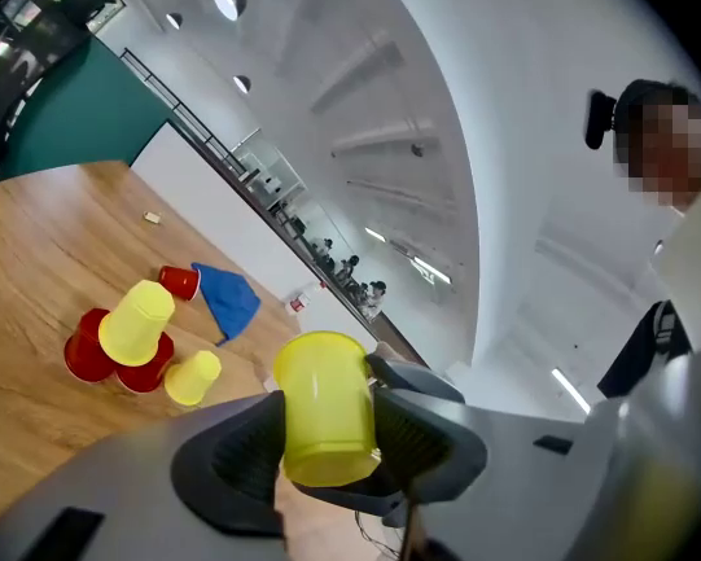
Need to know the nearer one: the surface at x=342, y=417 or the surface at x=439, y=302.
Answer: the surface at x=342, y=417
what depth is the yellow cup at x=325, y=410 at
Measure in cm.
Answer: 7.7 cm
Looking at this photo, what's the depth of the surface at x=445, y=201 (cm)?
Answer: 333.1 cm
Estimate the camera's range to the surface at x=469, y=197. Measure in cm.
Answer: 125.1 cm
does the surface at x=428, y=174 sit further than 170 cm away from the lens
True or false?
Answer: true
